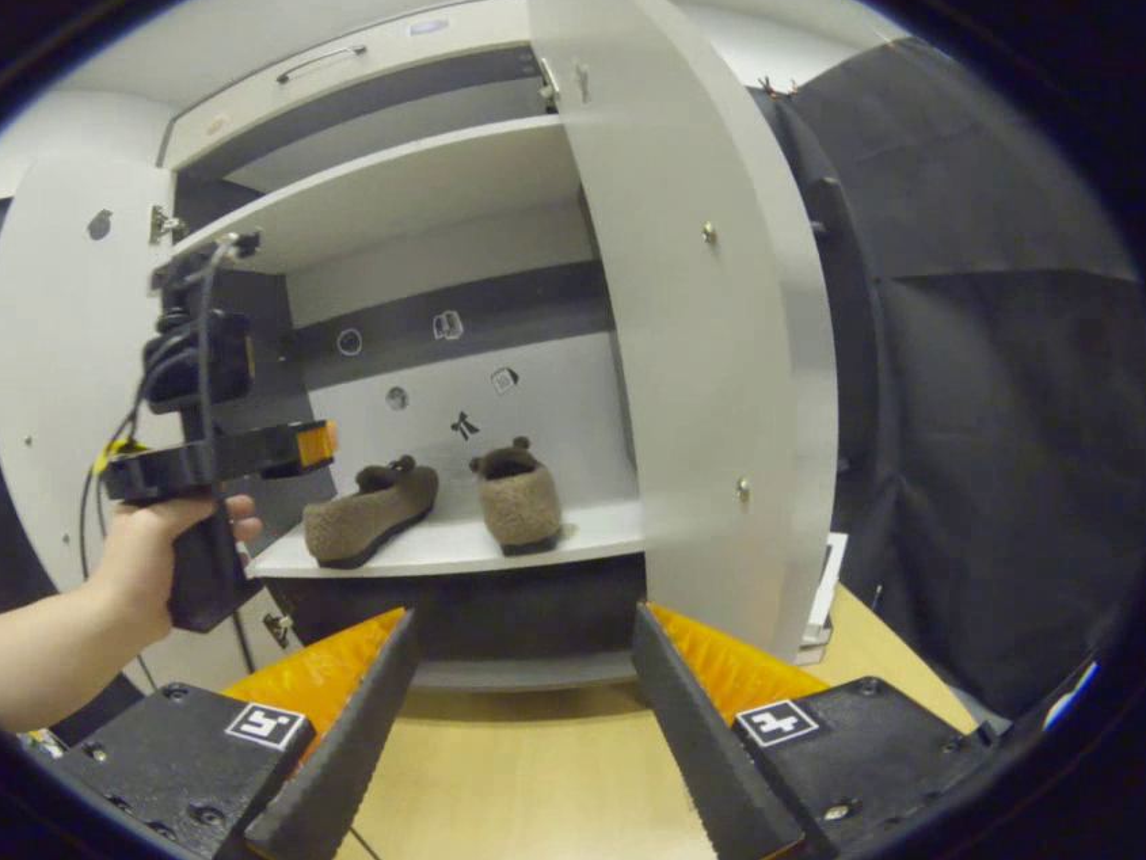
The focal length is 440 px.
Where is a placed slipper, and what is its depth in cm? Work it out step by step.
Pixel: (518, 490)
Endpoints: (482, 506), (554, 487)
Size in pixels = sqrt((554 - 482)**2 + (506 - 487)**2) = 74 px
True size ~ 6.7 cm
Distance from the camera = focal length * true size / size in pixels = 440 * 6.7 / 74 = 39.8 cm
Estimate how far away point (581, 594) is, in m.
0.61
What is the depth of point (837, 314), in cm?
82.4
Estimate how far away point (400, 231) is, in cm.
58.1
